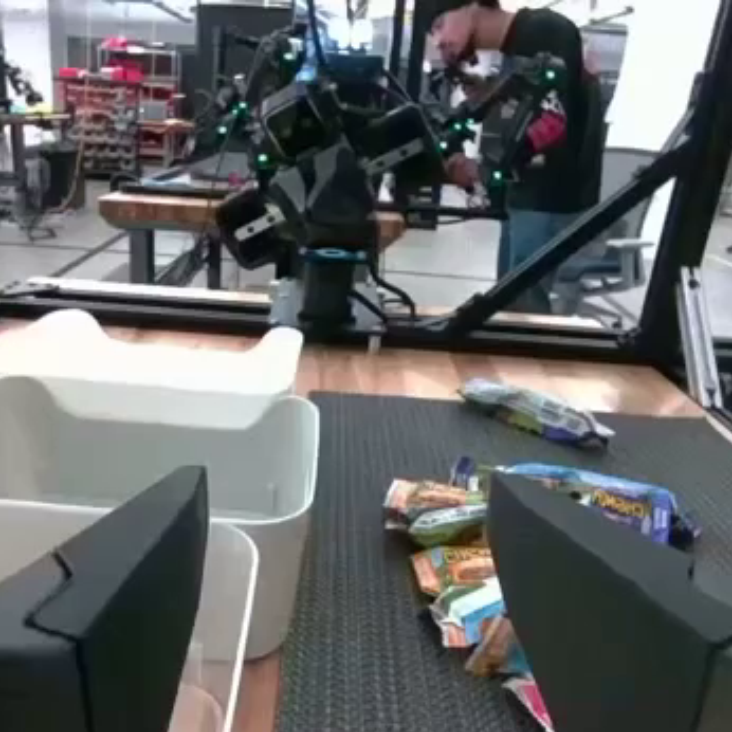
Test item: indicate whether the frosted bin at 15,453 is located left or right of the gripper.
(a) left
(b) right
(a) left

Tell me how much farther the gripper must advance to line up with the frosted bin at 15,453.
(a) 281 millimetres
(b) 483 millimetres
(a) 281 millimetres

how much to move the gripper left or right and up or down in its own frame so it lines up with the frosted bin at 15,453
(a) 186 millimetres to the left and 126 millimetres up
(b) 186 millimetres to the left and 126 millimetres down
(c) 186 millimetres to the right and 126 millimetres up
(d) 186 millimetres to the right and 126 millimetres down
(b) 186 millimetres to the left and 126 millimetres down

